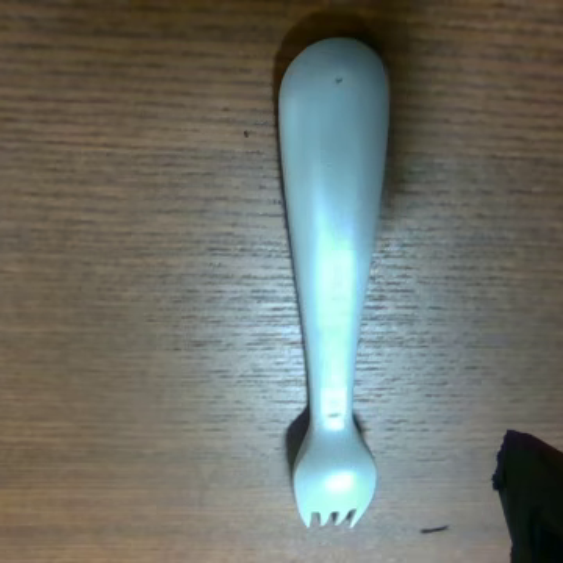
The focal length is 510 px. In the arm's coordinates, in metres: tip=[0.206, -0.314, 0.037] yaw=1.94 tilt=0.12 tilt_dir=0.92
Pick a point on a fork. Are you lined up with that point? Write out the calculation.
Fork: at (333, 88)
Going straight down, the gripper lands at: (216, 323)
Error right in the image ~ 0.022 m
Error up in the image ~ 0.061 m
Image right, in the arm's axes = (cos(yaw), sin(yaw)) = (cos(1.94), sin(1.94)) = (-0.361, 0.933)
Image up, in the arm's axes = (-sin(yaw), cos(yaw)) = (-0.933, -0.361)
Move = error right * image right + error up * image up = 0.022 * (-0.361, 0.933) + 0.061 * (-0.933, -0.361) = (-0.065, -0.001) m
Goal = tip + move = (0.206, -0.314) + (-0.065, -0.001) = (0.141, -0.315) m
Length of the move = sqrt((-0.065)**2 + (-0.001)**2) = 0.065 m
Lined up (within 0.02 m)? 0.065 >= 0.02, so no
